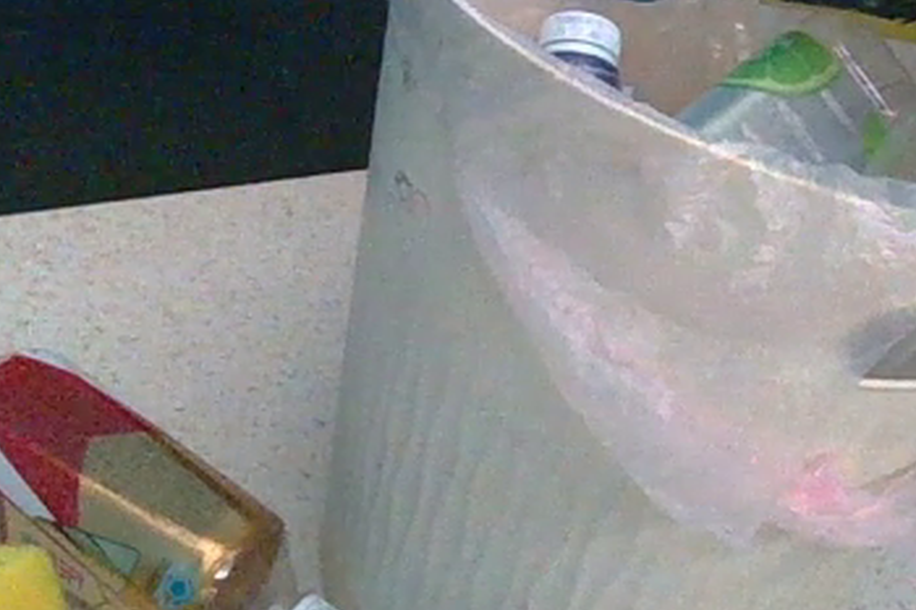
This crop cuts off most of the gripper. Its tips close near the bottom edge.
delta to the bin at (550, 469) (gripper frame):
left by 4mm, down by 129mm, forward by 172mm
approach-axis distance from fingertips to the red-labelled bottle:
231mm
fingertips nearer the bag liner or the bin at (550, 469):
the bag liner
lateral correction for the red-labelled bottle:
left by 182mm
